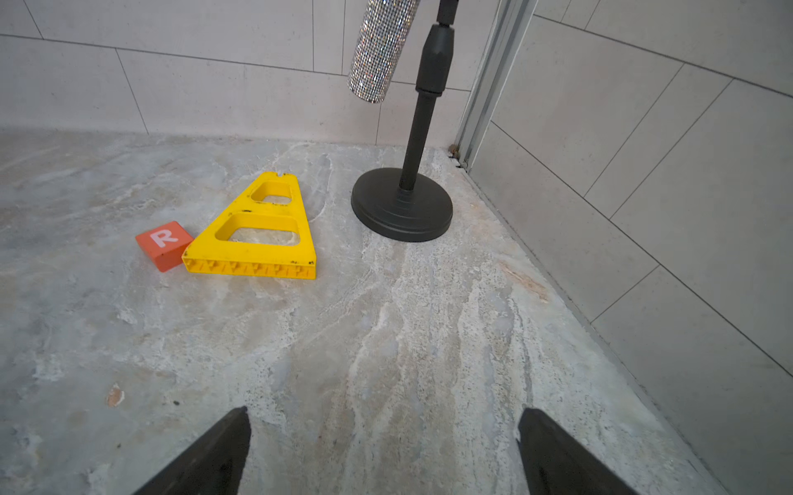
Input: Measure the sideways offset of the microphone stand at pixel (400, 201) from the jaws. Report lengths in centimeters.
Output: Right 1.6cm
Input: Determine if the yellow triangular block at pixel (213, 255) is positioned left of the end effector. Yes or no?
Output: Yes
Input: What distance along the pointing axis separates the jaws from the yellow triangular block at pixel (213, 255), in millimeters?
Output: 136mm
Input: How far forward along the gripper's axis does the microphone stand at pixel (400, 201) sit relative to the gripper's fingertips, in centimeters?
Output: 25.6cm
